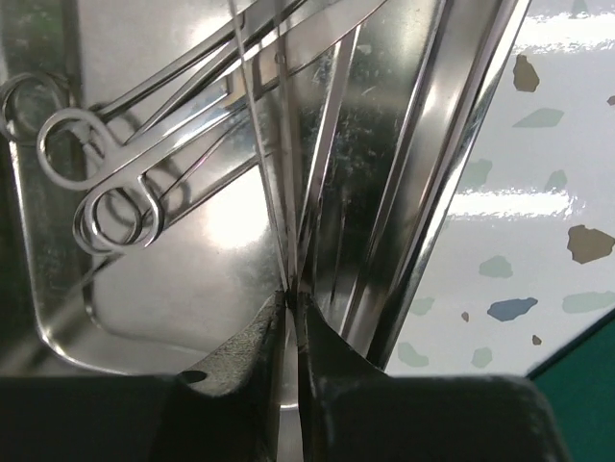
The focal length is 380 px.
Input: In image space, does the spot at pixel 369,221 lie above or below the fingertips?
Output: The spot at pixel 369,221 appears above the fingertips in the image.
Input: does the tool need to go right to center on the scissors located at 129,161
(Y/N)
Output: N
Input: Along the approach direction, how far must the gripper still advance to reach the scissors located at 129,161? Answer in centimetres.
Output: 3.1 centimetres more.
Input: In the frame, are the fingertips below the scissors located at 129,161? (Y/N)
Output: Y.
